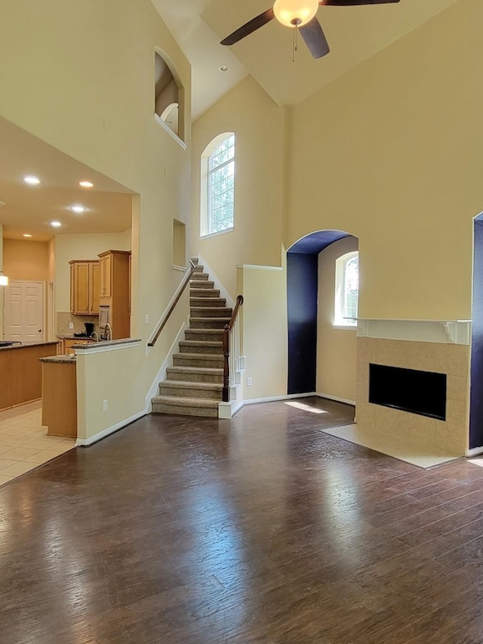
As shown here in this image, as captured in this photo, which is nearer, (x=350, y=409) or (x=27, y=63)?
(x=27, y=63)

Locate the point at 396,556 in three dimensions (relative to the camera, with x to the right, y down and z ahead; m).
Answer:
(0.97, 1.46, 2.41)

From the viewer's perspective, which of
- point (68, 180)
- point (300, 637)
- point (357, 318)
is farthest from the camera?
point (357, 318)

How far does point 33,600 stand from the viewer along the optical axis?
6.60 feet

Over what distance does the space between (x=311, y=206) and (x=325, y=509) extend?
14.7 feet

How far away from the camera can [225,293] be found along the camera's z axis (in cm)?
835

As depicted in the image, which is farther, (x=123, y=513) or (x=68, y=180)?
(x=68, y=180)

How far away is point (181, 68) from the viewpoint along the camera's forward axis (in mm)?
6367

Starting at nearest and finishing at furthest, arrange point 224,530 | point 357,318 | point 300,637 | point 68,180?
1. point 300,637
2. point 224,530
3. point 68,180
4. point 357,318

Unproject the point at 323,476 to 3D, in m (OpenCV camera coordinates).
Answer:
(0.77, 1.45, 3.59)

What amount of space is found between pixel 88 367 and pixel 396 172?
4.39 meters

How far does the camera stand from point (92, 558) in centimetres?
235

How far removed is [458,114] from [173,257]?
4628 mm

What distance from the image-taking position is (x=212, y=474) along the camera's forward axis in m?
3.60

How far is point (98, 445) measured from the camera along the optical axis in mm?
4326

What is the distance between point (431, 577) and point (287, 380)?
4.59 meters

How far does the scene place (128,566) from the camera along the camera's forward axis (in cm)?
228

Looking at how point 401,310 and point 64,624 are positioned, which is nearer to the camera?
point 64,624

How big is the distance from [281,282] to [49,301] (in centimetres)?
551

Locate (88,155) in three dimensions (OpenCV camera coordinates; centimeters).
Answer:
(-164, -178, 396)

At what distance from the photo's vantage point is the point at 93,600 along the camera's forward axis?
202cm

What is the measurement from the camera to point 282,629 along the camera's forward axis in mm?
1850

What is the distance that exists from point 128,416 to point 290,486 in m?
2.62
